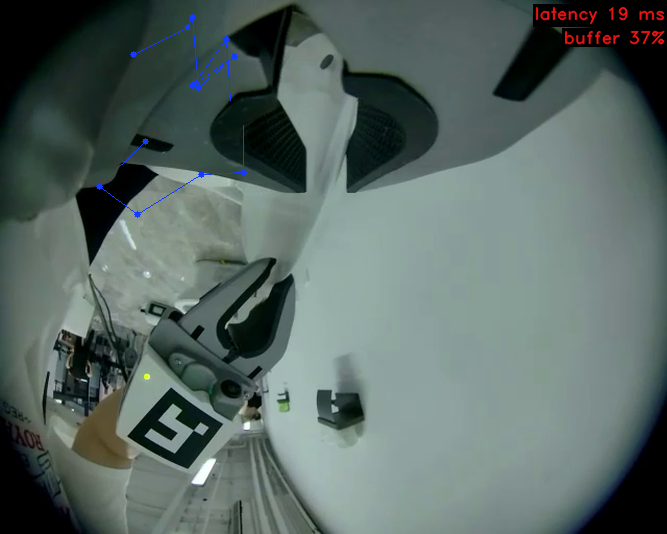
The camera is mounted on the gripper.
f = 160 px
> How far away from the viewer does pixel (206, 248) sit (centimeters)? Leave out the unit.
103.5
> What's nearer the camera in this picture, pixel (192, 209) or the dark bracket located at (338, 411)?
dark bracket located at (338, 411)
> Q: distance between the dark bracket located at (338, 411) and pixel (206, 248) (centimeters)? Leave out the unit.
131.8
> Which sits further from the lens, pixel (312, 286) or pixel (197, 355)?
pixel (312, 286)
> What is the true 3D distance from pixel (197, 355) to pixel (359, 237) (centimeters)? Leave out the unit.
56.3
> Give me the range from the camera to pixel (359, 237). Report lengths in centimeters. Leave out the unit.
57.9
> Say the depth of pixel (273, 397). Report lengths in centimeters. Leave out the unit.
199.3
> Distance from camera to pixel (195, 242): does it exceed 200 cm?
nope
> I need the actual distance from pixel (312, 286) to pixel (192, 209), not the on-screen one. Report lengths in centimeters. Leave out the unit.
90.9
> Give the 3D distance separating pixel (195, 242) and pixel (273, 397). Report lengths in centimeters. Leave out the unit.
245.8
